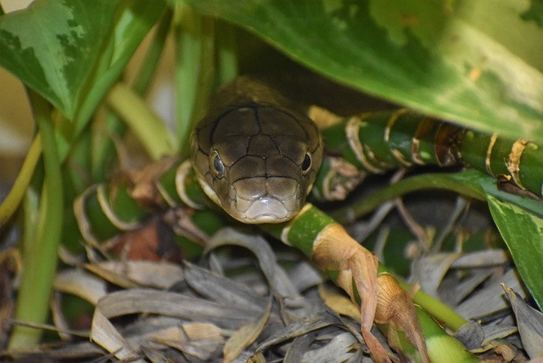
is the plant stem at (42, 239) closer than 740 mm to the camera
yes
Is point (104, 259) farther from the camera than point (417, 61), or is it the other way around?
point (104, 259)
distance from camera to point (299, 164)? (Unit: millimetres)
341 mm
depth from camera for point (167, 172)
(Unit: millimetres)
370 mm
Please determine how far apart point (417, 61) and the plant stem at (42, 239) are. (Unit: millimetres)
168 mm
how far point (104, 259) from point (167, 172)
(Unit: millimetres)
49 mm
